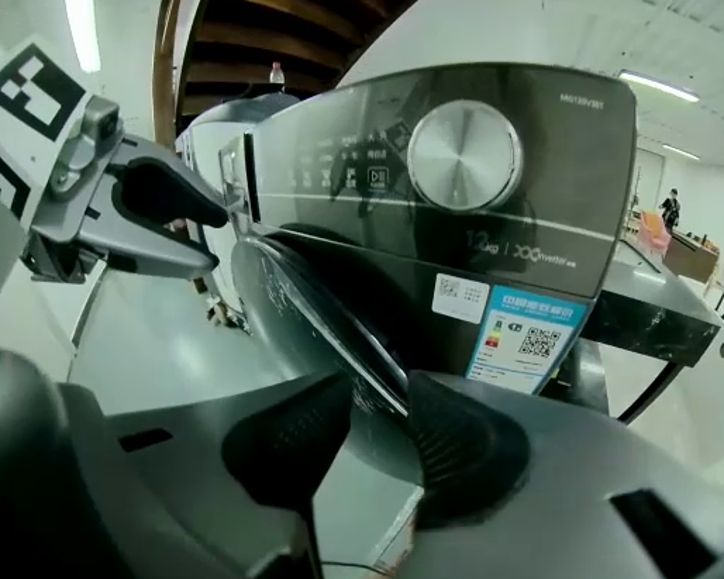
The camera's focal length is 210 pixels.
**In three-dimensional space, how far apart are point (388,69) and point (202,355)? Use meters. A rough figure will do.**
2.46 m.

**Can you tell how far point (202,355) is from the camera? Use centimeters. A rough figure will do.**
116 cm.

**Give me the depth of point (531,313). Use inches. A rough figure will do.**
5 in.

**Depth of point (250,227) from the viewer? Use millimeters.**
337 mm.

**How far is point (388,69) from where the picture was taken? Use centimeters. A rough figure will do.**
117 cm.

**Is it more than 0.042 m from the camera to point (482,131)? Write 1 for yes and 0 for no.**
1

